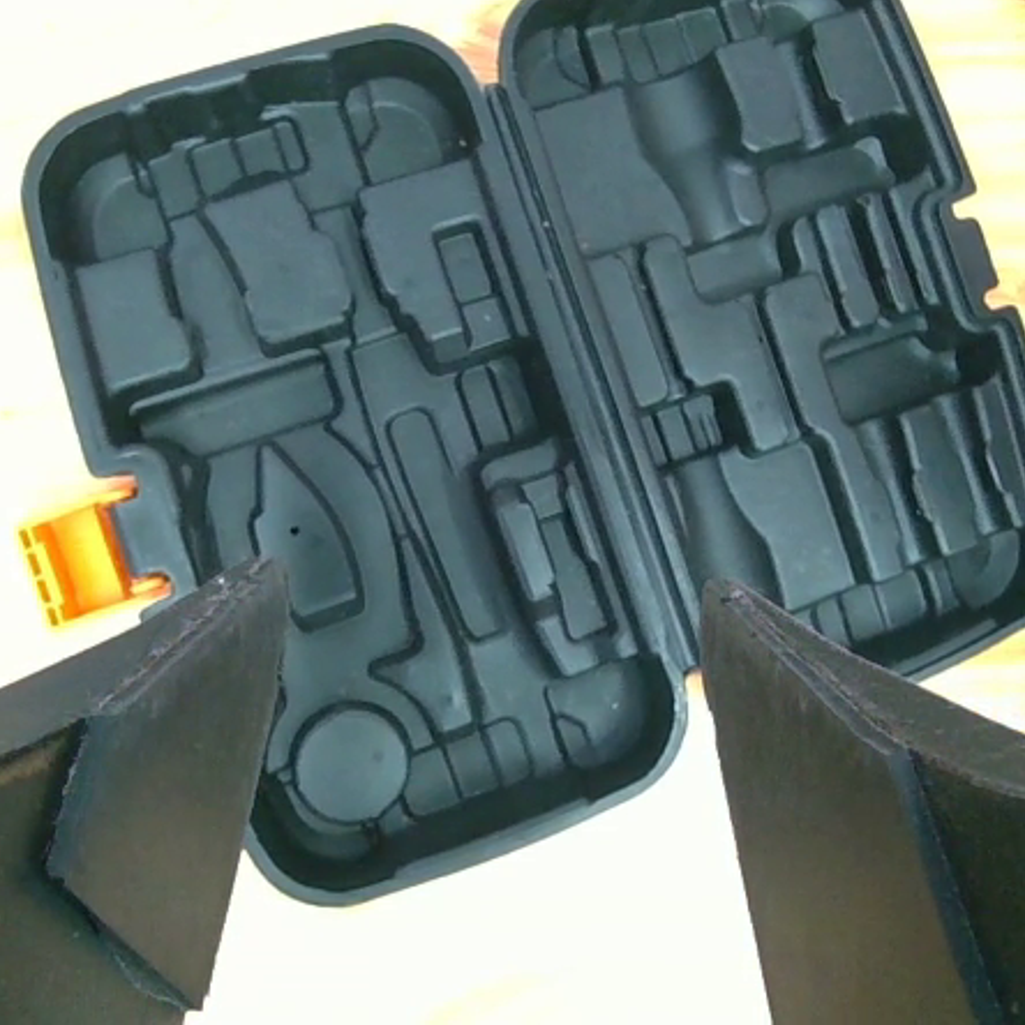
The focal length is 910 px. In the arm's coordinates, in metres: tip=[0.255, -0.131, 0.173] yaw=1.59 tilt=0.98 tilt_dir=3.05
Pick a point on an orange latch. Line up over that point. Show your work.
Orange latch: pixel (72, 550)
Where the gripper would land: (426, 579)
Error right in the picture: about -0.113 m
Error up in the picture: about 0.006 m
Picture right, in the arm's axes = (cos(yaw), sin(yaw)) = (cos(1.59), sin(1.59)) = (-0.019, 1.000)
Picture up, in the arm's axes = (-sin(yaw), cos(yaw)) = (-1.000, -0.019)
Move = error right * picture right + error up * picture up = -0.113 * (-0.019, 1.000) + 0.006 * (-1.000, -0.019) = (-0.004, -0.113) m
New position = tip + move = (0.255, -0.131) + (-0.004, -0.113) = (0.251, -0.244) m
Distance to move = sqrt((-0.004)^2 + (-0.113)^2) = 0.113 m
Lined up to begin with (within 0.02 m)? 0.113 >= 0.02, so no
